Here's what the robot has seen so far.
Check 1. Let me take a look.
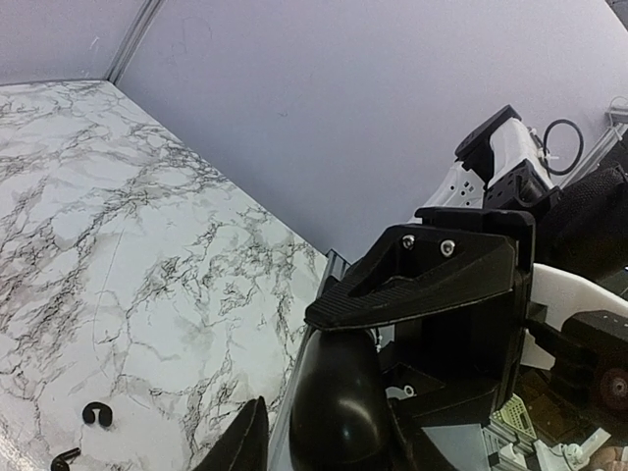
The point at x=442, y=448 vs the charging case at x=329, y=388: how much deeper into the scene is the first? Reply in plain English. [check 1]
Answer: Depth difference is 40.6 centimeters.
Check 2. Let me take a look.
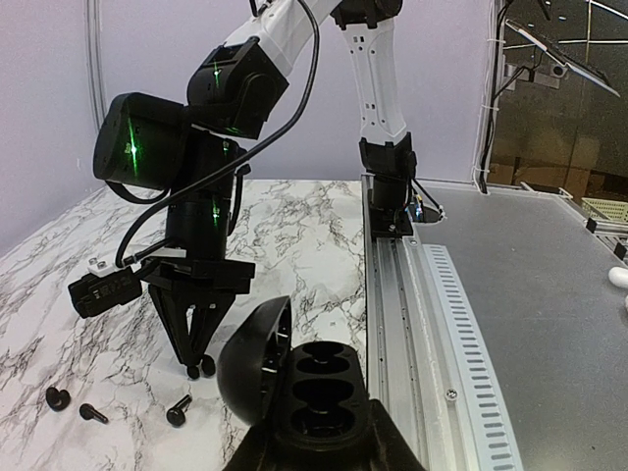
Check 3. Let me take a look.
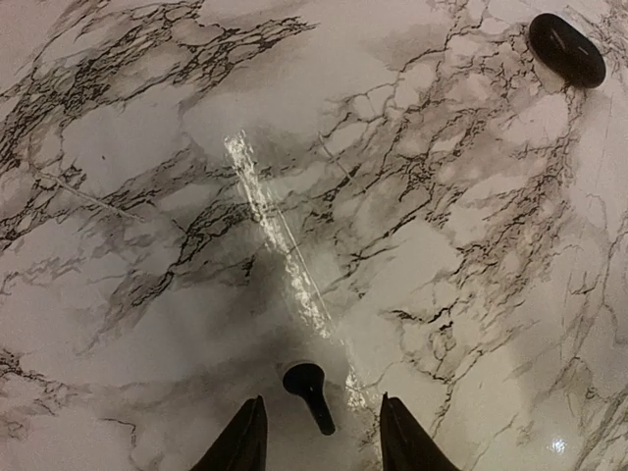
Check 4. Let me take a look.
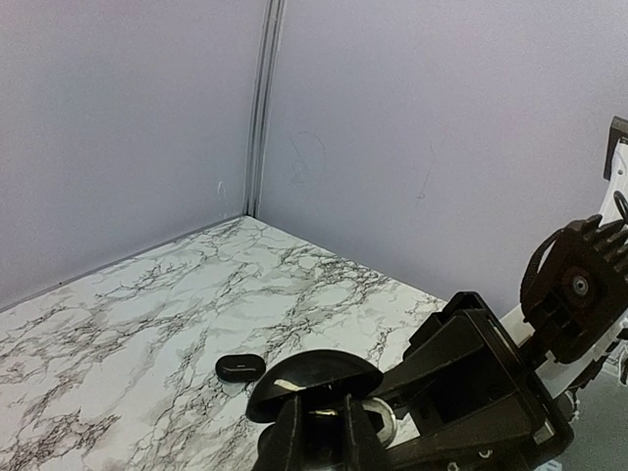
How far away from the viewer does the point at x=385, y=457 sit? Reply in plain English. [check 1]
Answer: It's about 7.0 centimeters away.
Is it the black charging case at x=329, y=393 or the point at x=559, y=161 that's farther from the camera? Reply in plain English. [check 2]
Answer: That would be the point at x=559, y=161.
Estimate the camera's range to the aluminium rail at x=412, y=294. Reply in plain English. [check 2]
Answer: Its depth is about 39.2 centimeters.
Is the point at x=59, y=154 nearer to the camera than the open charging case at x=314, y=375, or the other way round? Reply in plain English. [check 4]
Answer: The closer one is the open charging case at x=314, y=375.
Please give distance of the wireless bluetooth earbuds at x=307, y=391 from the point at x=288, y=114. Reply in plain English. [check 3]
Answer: Roughly 10.8 centimeters.
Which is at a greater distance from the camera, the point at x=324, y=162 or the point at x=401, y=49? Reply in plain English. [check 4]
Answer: The point at x=324, y=162, by depth.
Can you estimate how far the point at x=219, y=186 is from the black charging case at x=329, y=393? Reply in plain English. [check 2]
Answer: Looks like 20.9 centimeters.
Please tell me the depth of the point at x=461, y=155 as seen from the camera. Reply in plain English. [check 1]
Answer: About 45.4 centimeters from the camera.
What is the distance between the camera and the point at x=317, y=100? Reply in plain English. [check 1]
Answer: About 65.3 centimeters from the camera.
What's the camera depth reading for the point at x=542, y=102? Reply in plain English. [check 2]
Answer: Roughly 203.8 centimeters.
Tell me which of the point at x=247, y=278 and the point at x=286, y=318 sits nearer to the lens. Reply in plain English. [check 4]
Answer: The point at x=286, y=318 is nearer the lens.
